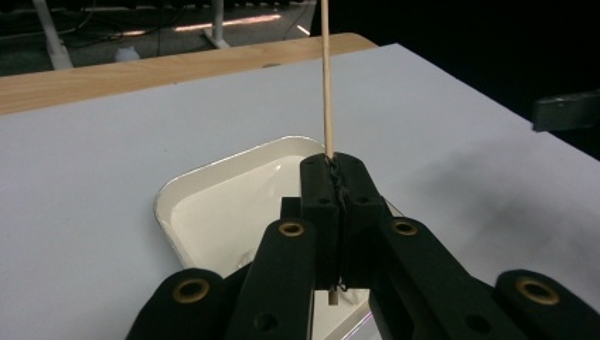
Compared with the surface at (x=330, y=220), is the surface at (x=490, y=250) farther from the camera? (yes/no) yes
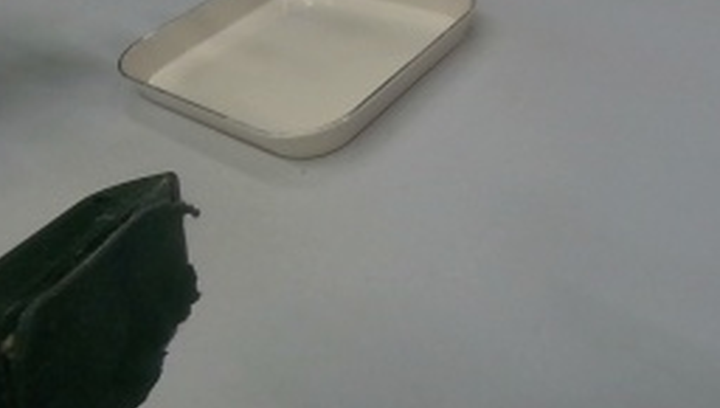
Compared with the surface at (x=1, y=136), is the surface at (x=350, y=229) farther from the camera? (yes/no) no
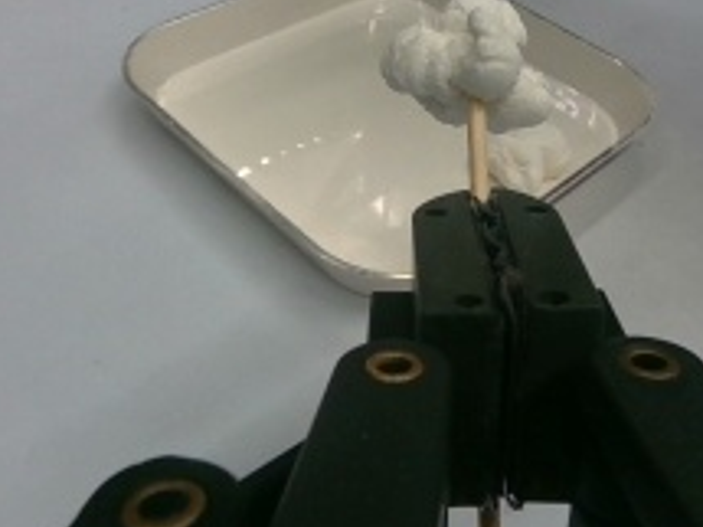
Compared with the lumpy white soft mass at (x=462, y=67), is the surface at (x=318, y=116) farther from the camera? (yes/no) yes
